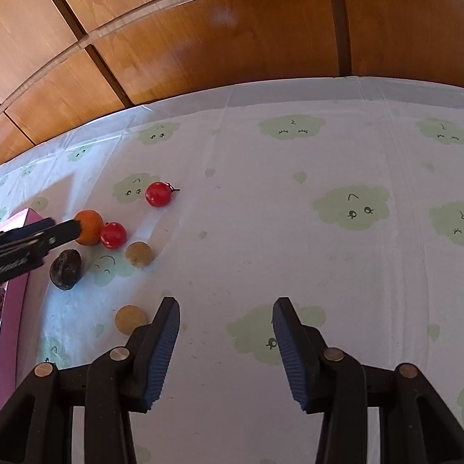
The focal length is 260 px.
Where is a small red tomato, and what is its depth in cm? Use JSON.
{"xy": [113, 234], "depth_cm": 24.2}
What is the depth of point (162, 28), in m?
0.29
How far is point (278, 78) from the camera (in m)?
0.34
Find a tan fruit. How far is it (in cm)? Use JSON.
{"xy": [129, 318], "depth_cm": 18.8}
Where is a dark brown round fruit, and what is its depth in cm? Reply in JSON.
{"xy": [65, 270], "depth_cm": 23.1}
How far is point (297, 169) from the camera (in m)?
0.23
